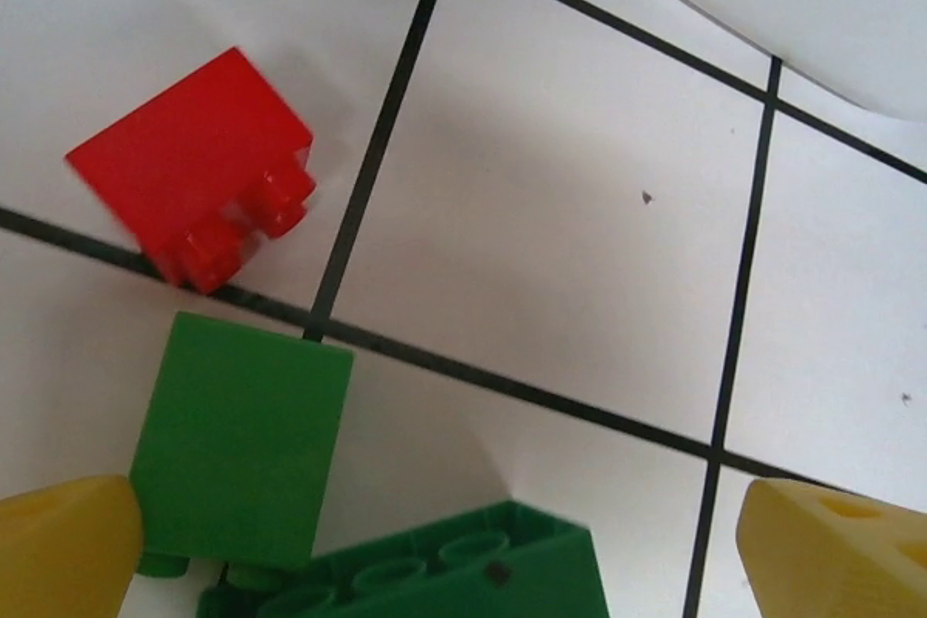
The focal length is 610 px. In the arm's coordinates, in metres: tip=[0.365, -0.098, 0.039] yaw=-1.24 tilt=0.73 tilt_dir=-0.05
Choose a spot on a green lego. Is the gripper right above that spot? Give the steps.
Green lego: at (241, 422)
Where the gripper would land: (388, 486)
Error right in the image ~ -0.029 m
Error up in the image ~ 0.013 m
Image right, in the arm's axes = (cos(yaw), sin(yaw)) = (cos(-1.24), sin(-1.24)) = (0.325, -0.946)
Image up, in the arm's axes = (-sin(yaw), cos(yaw)) = (0.946, 0.325)
Move = error right * image right + error up * image up = -0.029 * (0.325, -0.946) + 0.013 * (0.946, 0.325) = (0.003, 0.032) m
Target = tip + move = (0.365, -0.098) + (0.003, 0.032) = (0.368, -0.066) m
Distance to move = sqrt(0.003**2 + 0.032**2) = 0.032 m
Lined up (within 0.02 m)? 0.032 >= 0.02, so no
